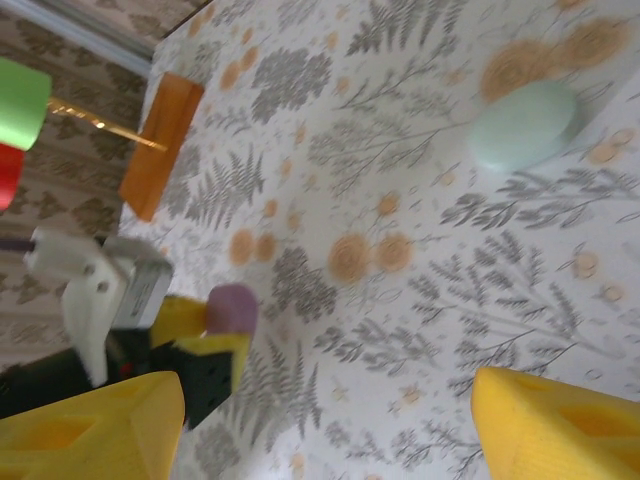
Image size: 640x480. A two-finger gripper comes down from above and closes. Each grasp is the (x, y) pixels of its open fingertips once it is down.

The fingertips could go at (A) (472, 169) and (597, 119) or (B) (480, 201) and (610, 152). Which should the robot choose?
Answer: A

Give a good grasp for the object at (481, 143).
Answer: [[470, 179], [580, 76]]

